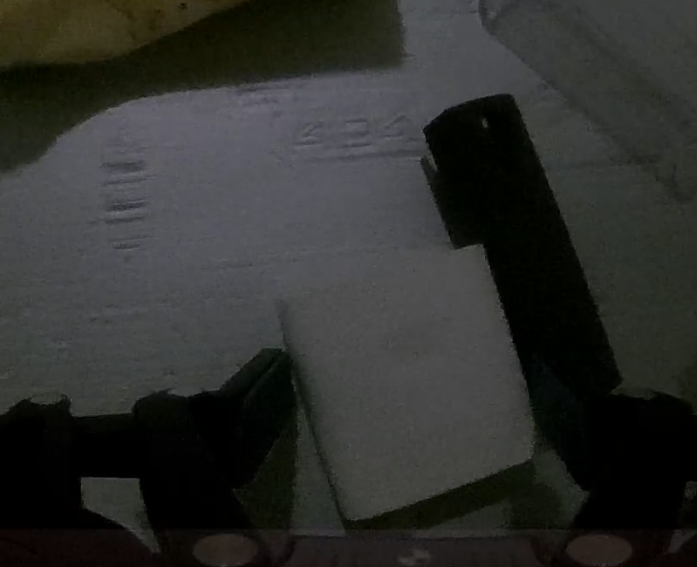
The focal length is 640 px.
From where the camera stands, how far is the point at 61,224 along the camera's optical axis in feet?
0.570

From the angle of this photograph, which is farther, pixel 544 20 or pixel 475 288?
pixel 544 20

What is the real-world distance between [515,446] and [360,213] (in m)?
0.079

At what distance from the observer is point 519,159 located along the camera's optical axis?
0.168 meters

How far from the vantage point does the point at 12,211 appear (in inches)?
6.77

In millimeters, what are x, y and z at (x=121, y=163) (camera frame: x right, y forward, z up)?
(-67, 177, 33)

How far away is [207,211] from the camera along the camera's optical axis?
0.179 m

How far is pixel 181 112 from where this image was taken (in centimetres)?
18.0

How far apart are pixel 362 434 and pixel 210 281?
0.061 m

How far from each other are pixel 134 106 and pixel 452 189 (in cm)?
9.7

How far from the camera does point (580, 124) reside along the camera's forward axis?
0.194m

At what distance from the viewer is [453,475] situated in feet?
0.503

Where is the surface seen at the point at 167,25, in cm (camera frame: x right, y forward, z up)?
(-5.3, 16.5, 7.1)

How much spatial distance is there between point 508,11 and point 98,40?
131 mm

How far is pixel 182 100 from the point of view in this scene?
0.180 m

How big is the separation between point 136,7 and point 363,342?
10.8 cm

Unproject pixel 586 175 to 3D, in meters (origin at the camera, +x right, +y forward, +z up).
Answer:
(0.076, 0.193, 0.034)

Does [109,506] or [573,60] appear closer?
[109,506]

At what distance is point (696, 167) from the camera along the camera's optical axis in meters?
0.198

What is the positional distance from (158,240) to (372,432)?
80mm

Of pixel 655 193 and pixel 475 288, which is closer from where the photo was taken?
pixel 475 288
